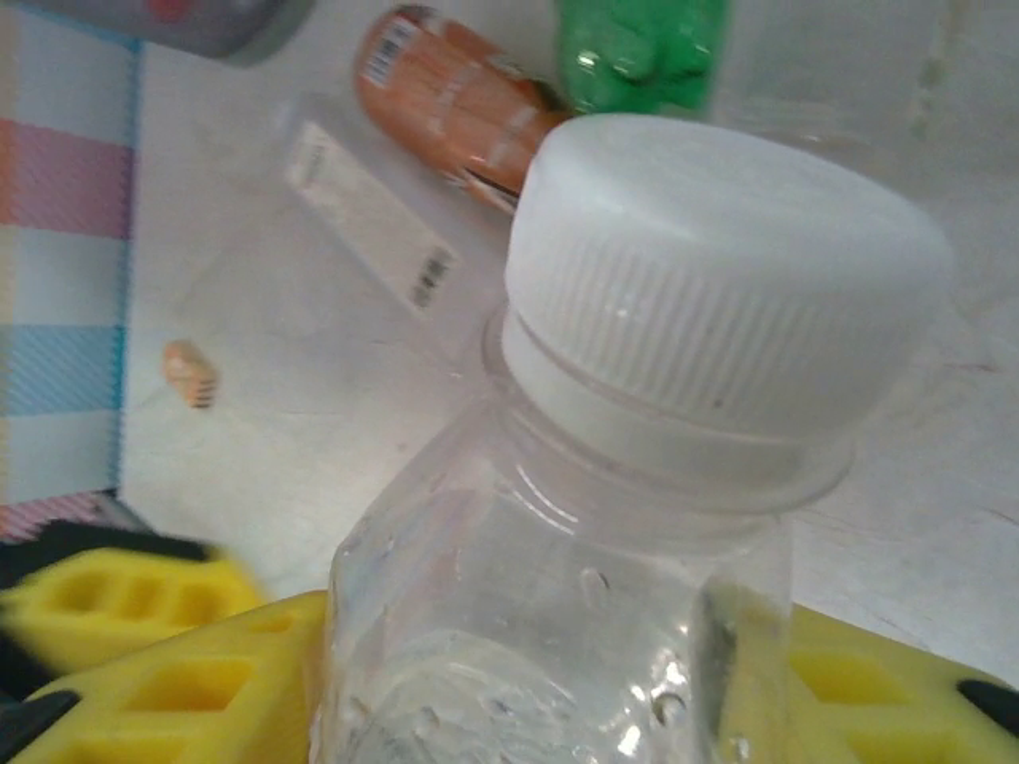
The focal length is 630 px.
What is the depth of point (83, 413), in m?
0.621
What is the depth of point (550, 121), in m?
0.241
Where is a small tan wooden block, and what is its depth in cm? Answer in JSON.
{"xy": [188, 370], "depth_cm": 48.2}
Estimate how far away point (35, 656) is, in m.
0.129
